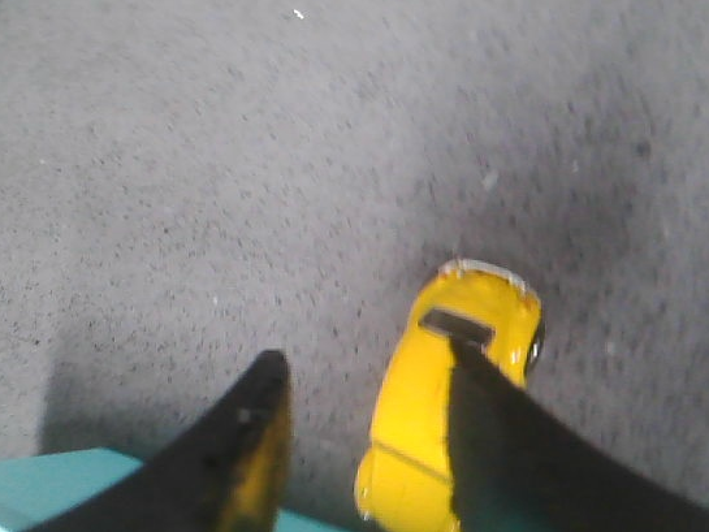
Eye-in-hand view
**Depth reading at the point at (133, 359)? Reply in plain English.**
The depth of the point at (133, 359) is 33.3 cm.

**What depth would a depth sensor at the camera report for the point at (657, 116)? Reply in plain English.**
The point at (657, 116) has a depth from the camera of 22.2 cm.

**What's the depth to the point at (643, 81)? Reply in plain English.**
The camera sees the point at (643, 81) at a depth of 22.5 cm.

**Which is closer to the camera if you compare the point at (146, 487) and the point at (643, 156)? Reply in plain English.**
Between the point at (146, 487) and the point at (643, 156), the one closer to the camera is the point at (146, 487).

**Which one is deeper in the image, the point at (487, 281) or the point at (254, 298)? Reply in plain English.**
Of the two, the point at (254, 298) and the point at (487, 281), the farther is the point at (254, 298).

